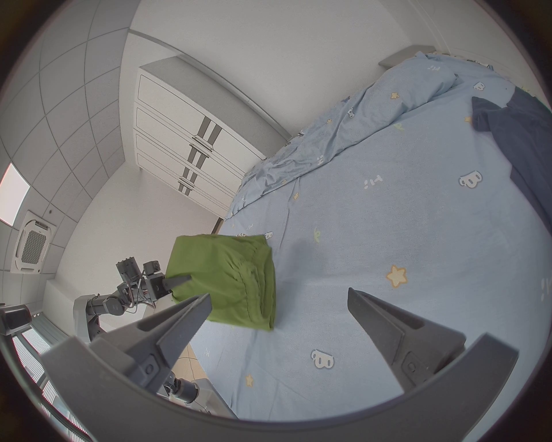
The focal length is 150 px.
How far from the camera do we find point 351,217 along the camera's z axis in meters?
0.339

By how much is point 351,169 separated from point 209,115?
121.9cm

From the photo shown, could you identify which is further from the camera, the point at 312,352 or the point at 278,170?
the point at 278,170

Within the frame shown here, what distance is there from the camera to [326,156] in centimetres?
53.8

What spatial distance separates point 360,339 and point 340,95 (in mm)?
1646

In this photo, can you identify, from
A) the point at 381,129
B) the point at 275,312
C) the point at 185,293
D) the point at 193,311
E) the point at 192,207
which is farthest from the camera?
the point at 192,207

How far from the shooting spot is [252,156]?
1305 mm

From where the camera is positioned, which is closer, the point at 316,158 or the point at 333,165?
the point at 333,165

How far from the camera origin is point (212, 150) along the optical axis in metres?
1.333

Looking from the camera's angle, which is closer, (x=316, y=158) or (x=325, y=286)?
(x=325, y=286)

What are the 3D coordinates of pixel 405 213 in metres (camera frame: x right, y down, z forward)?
(0.254, -0.015, 0.236)

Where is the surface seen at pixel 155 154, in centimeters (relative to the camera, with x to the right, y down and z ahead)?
(-155.1, -86.0, 149.9)

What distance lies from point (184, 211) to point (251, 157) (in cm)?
260.0

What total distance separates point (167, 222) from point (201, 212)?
81.9cm

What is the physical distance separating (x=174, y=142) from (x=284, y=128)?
1.214 metres

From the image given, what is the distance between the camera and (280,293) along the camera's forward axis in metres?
0.383

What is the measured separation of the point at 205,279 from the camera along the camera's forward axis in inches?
12.06

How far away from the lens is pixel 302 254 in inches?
15.82

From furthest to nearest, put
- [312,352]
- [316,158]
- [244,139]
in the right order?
1. [244,139]
2. [316,158]
3. [312,352]

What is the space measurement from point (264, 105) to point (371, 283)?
1.708 metres

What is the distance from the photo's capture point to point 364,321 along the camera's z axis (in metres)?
0.065

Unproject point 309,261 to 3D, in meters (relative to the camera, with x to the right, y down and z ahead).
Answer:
(0.087, 0.102, 0.370)

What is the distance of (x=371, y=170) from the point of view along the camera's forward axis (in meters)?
0.354
